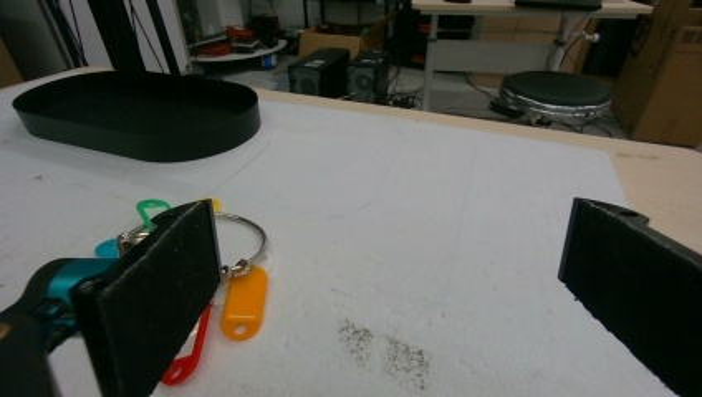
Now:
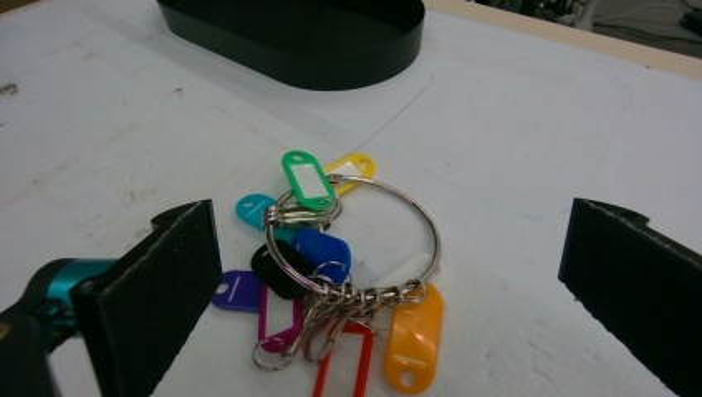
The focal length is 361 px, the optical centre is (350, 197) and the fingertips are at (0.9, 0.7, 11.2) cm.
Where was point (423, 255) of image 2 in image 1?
[254, 252]
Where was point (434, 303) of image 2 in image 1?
[260, 277]
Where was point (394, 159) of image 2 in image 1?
[236, 198]
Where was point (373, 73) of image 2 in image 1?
[220, 144]
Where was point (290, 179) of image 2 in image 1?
[143, 217]
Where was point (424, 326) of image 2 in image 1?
[253, 293]
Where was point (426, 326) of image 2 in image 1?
[254, 293]
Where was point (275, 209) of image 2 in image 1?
[128, 235]
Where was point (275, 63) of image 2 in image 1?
[138, 146]
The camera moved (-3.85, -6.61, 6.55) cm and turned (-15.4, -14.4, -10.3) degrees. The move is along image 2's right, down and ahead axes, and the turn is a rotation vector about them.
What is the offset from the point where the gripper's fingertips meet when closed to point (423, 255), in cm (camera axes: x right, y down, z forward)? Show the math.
In image 1: (254, 252)
Lens distortion: small
Corrected for the turn = (254, 252) rotated by (15.4, 14.4, 10.3) degrees = (348, 145)
Parallax in y = 145 - 255 = -110 px
Pixels from centre = 145 - 197 = -52 px
Depth = (focal length * move down - pixels from centre * move ahead) / parallax = (361 * (-6.61) - (-52) * 6.55) / (-110) = (-2386.21 - (-340.6)) / (-110) = -2045.61 / (-110) = 18.6 cm
Right of the camera = (x - centre x) * depth / focal length = (423 - 350) * 18.6 / 361 = 3.8 cm
Down from the camera = (y - centre y) * depth / focal length = (255 - 197) * 18.6 / 361 = 3.0 cm
From the fingertips = (right, down, depth) - fingertips = (3.8, 3.0, 18.6) - (0.9, 0.7, 11.2) = (2.9, 2.3, 7.4) cm
Between the fingers? no
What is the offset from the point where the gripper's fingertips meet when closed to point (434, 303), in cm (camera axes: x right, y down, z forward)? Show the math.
In image 1: (260, 277)
Lens distortion: small
Corrected for the turn = (260, 277) rotated by (15.4, 14.4, 10.3) degrees = (350, 169)
Parallax in y = 169 - 303 = -134 px
Pixels from centre = 169 - 197 = -28 px
Depth = (focal length * move down - pixels from centre * move ahead) / parallax = (361 * (-6.61) - (-28) * 6.55) / (-134) = (-2386.21 - (-183.4)) / (-134) = -2202.81 / (-134) = 16.4 cm
Right of the camera = (x - centre x) * depth / focal length = (434 - 350) * 16.4 / 361 = 3.8 cm
Down from the camera = (y - centre y) * depth / focal length = (303 - 197) * 16.4 / 361 = 4.8 cm
From the fingertips = (right, down, depth) - fingertips = (3.8, 4.8, 16.4) - (0.9, 0.7, 11.2) = (2.9, 4.1, 5.2) cm
Between the fingers? no
